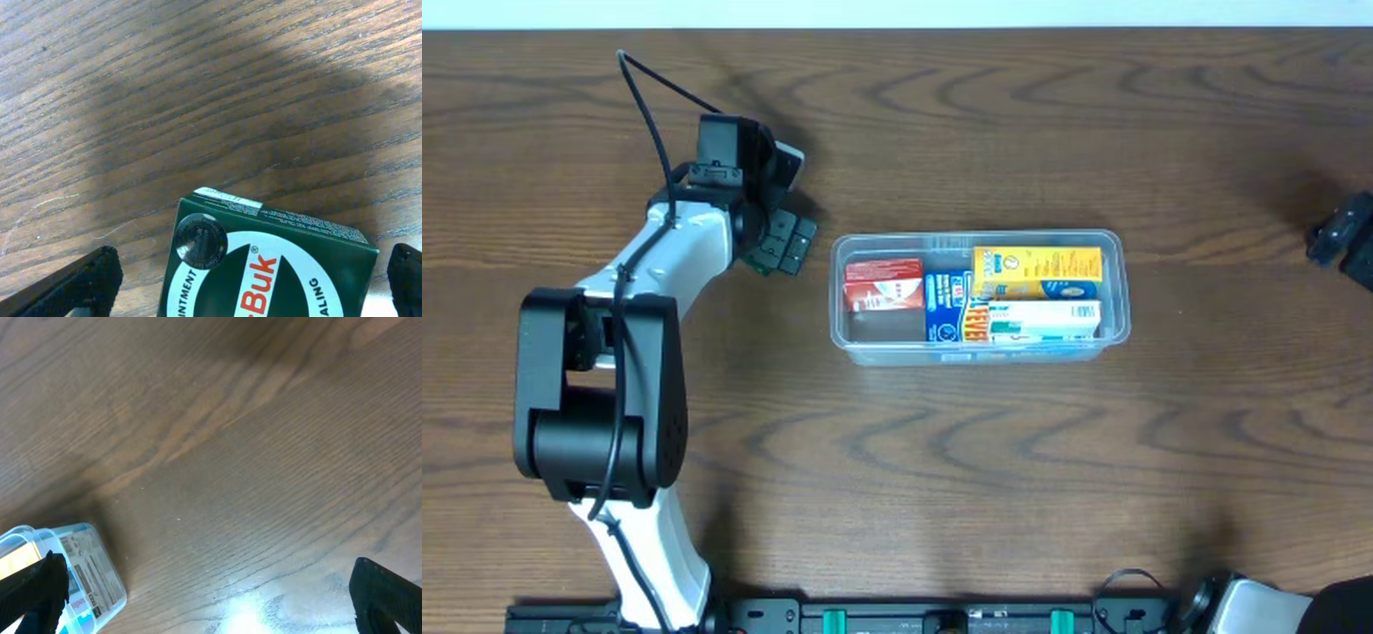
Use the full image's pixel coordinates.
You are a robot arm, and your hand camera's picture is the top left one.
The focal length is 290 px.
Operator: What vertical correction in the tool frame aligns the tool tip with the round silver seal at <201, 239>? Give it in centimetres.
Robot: Up: 1.1 cm
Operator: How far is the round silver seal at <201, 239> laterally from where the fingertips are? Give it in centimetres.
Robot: Left: 1.3 cm
